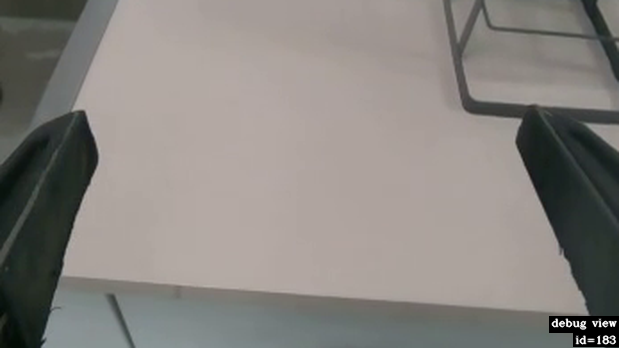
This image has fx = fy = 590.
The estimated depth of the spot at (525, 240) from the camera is 342 mm.
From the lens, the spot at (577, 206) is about 113 mm away.
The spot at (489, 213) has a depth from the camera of 351 mm.
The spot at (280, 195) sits 350 mm from the camera.
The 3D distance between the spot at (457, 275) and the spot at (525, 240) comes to 49 mm.
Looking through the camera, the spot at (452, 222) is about 346 mm away.
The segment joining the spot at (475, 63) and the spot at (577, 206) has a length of 331 mm.
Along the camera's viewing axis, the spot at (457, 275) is 326 mm out.
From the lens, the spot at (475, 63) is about 425 mm away.
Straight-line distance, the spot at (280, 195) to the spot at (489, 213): 123 mm.
